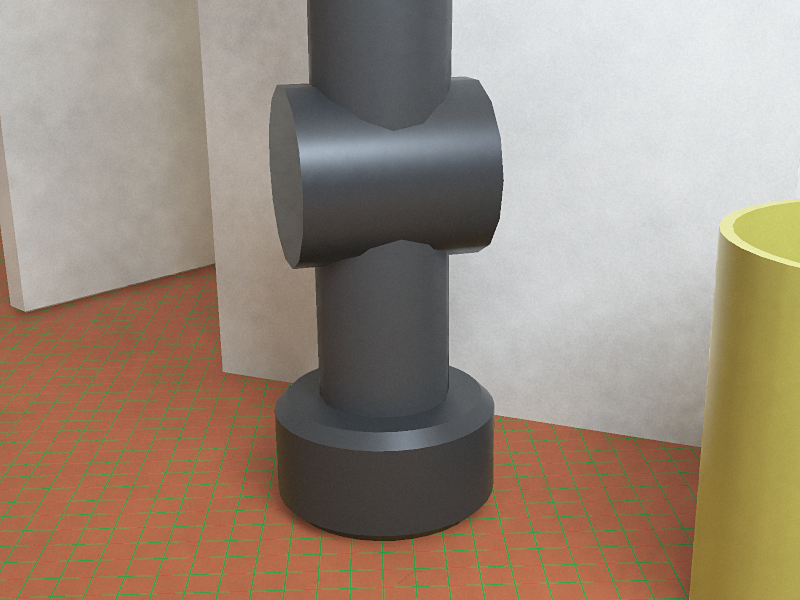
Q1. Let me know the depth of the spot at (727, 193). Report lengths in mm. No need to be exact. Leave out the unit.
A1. 344

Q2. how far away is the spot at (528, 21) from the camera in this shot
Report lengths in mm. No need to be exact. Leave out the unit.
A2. 353

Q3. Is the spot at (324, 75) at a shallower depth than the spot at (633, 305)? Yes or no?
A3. yes

